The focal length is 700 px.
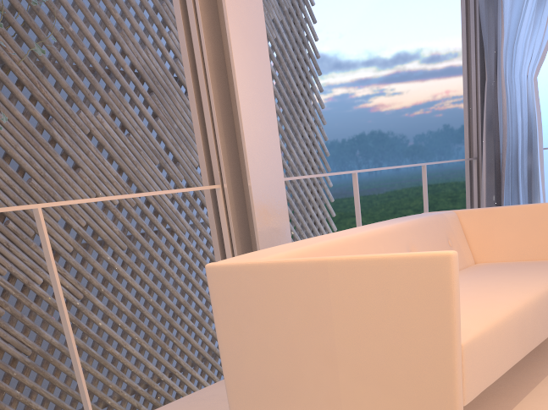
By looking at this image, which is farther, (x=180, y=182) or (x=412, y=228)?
(x=180, y=182)

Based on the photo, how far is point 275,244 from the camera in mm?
1983

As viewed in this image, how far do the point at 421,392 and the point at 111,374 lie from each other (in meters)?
2.81

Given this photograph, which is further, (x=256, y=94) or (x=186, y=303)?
(x=186, y=303)

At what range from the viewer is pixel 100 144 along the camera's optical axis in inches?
153

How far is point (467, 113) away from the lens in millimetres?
3504

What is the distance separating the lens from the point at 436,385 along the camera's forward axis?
1.10 metres

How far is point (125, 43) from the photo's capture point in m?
4.07

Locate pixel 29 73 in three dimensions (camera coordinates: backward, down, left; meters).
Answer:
(-3.48, -0.50, 1.03)

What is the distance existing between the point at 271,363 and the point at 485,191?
90.2 inches

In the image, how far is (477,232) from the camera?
6.71 feet

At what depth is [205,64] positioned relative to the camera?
1969 millimetres

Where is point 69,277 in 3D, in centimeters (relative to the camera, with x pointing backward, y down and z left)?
(-345, 34, 96)

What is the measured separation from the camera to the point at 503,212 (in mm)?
1999

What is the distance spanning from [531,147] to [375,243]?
1.94 m

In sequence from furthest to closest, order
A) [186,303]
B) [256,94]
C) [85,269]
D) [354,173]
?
[186,303] > [85,269] > [354,173] > [256,94]

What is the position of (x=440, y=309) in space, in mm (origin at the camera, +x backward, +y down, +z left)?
(-1094, 151, -258)

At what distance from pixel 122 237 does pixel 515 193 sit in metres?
1.94

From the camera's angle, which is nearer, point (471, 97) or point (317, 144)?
point (471, 97)

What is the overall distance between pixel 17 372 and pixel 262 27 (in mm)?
1888

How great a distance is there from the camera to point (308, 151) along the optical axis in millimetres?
5724

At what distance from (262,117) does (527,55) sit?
1.82 metres

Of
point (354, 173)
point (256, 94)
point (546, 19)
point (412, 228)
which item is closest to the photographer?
point (412, 228)
